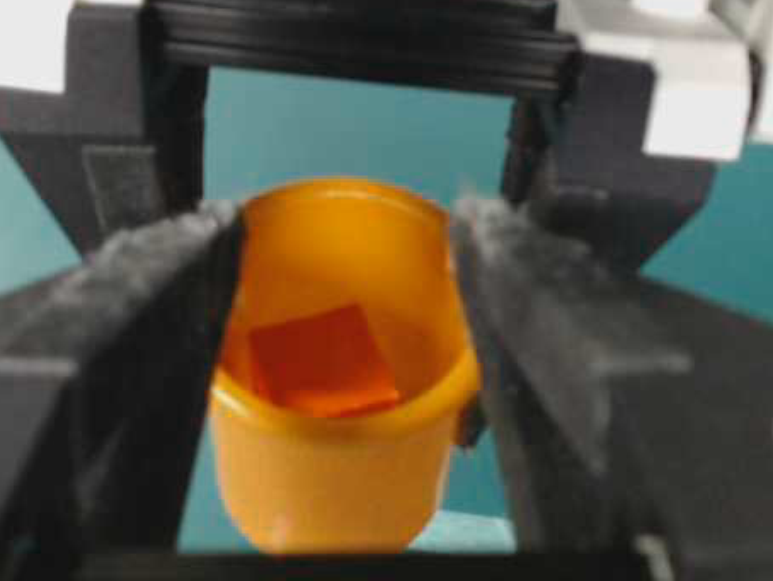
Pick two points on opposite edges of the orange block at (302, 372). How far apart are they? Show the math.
True size ≈ 1.9 cm
Edges: (255, 384), (380, 353)
Size in the image = √((380 − 255)² + (384 − 353)²) = 129 px
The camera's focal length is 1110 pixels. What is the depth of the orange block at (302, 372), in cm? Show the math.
Depth = focal length × true size ÷ size in the image = 1110 × 1.9 ÷ 129 = 16.3 cm
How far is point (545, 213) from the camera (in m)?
0.154
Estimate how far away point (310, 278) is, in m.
0.177
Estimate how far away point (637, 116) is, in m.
0.146
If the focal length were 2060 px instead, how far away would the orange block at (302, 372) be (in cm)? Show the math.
Depth = focal length × true size ÷ size in the image = 2060 × 1.9 ÷ 129 = 30.3 cm
